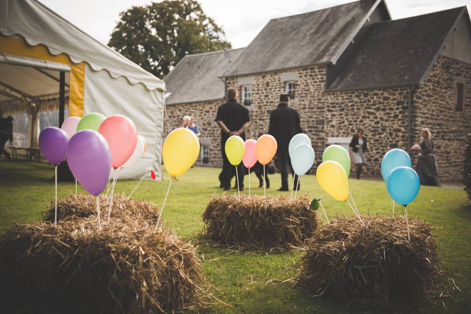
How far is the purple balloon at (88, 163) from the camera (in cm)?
216.8
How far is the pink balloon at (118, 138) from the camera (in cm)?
256.4
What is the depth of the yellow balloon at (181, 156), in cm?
266.2
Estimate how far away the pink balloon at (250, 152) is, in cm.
454.7
